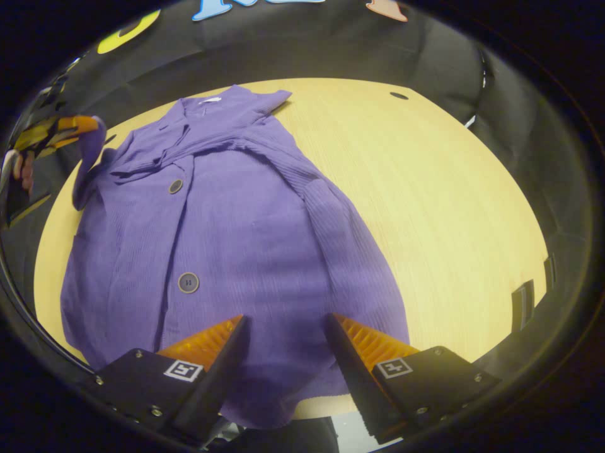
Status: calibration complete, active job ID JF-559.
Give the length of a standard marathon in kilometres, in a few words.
About 42.2 kilometres
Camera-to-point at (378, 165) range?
22.7 cm
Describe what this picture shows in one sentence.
A purple button-up garment with a ribbed texture lies on a light wooden table, with the black and orange fingers of a gripper in the foreground and another orange-tipped gripper at the left.
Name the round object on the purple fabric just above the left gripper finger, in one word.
Button
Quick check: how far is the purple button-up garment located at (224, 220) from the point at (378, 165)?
18.4 cm
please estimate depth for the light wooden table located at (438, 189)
21.2 cm
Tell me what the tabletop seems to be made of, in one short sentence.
It seems to be made of light-coloured wood.
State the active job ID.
The active job ID is JF-559.
